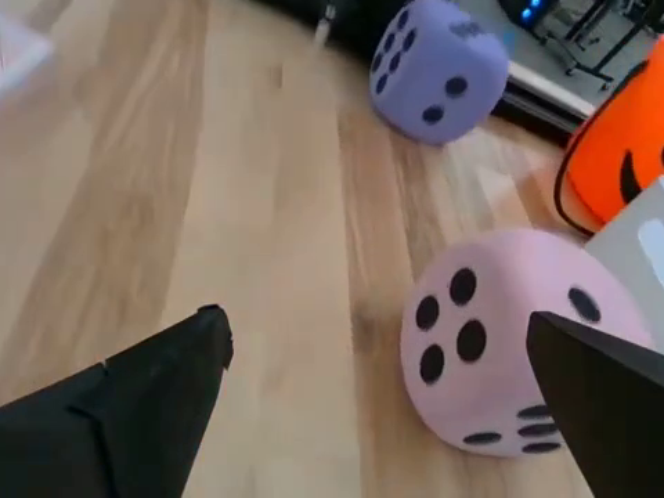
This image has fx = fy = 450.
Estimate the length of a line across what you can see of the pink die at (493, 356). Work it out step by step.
Physical span ≈ 10.3 cm
Opposite edges: (431, 428), (584, 253)
Span in pixels = √((584 - 431)² + (428 - 253)²) = 232 px
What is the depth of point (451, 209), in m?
0.327
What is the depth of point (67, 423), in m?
0.056
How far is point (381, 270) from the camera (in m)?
0.256
